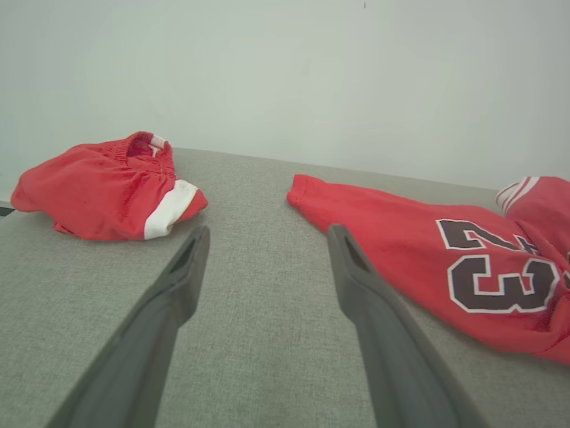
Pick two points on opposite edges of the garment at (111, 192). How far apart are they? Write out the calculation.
True size ≈ 14.3 cm
Edges: (25, 211), (177, 178)
Apparent size = √((177 - 25)² + (211 - 178)²) = 156 px
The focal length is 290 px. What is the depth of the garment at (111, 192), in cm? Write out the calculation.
Depth = focal length × true size / apparent size = 290 × 14.3 / 156 = 26.6 cm
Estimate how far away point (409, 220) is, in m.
0.265
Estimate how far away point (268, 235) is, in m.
0.282
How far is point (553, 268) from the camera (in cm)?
20.5
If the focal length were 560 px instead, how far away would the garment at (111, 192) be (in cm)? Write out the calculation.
Depth = focal length × true size / apparent size = 560 × 14.3 / 156 = 51.3 cm
